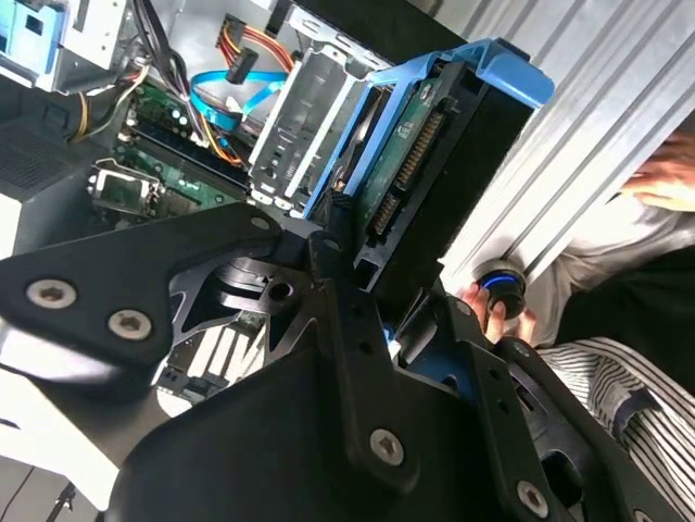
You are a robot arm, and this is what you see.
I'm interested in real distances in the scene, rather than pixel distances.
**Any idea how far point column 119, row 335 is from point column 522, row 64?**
0.102 meters

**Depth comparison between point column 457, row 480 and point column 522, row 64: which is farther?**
point column 522, row 64

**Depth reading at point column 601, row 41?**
0.430 meters

